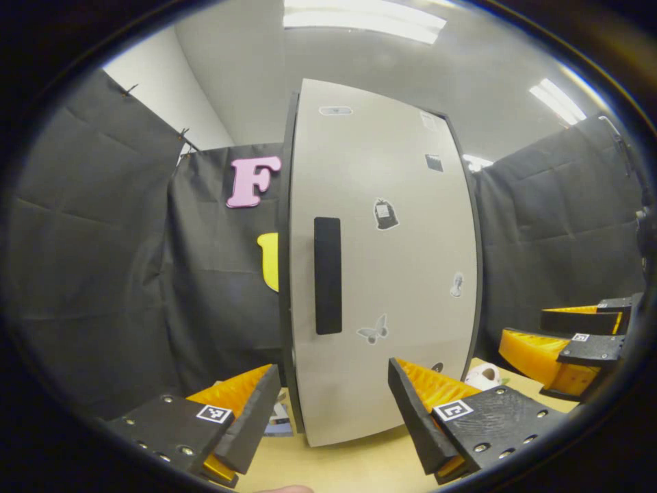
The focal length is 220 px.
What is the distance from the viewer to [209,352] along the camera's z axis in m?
0.789

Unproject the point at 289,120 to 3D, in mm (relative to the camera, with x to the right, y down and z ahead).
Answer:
(-79, -290, 369)

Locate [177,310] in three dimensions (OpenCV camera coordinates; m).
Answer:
(-0.700, 0.334, 0.800)

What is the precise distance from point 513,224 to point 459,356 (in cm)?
99.6

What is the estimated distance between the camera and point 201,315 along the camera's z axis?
0.821m

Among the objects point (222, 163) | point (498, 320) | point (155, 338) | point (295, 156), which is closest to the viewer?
point (295, 156)

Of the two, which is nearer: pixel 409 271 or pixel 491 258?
pixel 409 271

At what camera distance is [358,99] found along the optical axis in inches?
15.48

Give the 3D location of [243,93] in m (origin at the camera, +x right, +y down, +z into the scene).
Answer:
(-0.896, -1.860, 1.656)

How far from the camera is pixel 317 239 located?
32.2 centimetres

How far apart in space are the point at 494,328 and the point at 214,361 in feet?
4.577

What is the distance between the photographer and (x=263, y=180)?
40.80 inches

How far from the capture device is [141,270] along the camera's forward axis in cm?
68.6

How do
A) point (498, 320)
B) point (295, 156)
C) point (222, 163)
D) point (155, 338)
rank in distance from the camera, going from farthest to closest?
point (222, 163) → point (498, 320) → point (155, 338) → point (295, 156)

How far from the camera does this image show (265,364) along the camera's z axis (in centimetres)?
82.3

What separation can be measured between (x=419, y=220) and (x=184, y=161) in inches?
51.06

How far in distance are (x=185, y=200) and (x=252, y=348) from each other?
0.886 metres

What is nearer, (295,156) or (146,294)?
(295,156)

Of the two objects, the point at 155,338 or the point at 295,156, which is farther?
the point at 155,338

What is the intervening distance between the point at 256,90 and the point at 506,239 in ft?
8.544

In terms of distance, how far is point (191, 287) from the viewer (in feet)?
2.758

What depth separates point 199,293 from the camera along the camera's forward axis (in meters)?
0.843

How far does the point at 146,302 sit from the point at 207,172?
0.815m
